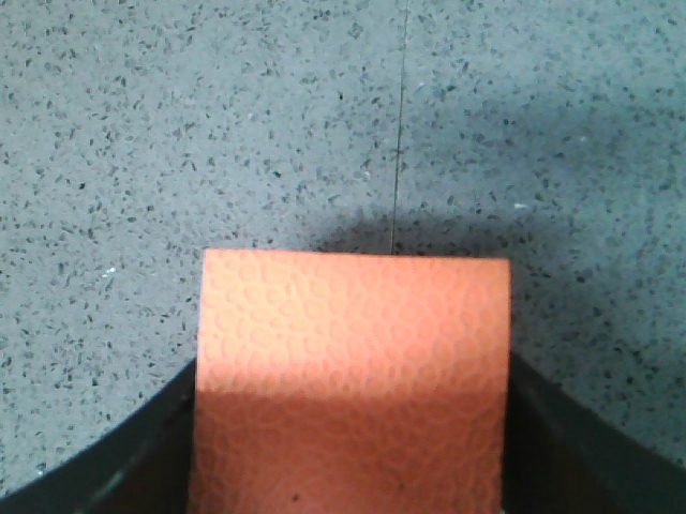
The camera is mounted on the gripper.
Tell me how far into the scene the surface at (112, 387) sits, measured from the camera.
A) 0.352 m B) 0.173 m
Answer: B) 0.173 m
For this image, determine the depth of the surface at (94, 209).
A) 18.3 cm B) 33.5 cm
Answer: A) 18.3 cm
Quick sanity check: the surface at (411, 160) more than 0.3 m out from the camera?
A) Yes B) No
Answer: B) No
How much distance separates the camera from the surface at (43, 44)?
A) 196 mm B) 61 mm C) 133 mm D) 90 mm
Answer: A) 196 mm
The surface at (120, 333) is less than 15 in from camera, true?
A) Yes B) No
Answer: A) Yes
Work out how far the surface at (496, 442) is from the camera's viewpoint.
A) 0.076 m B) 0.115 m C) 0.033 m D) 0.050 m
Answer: A) 0.076 m
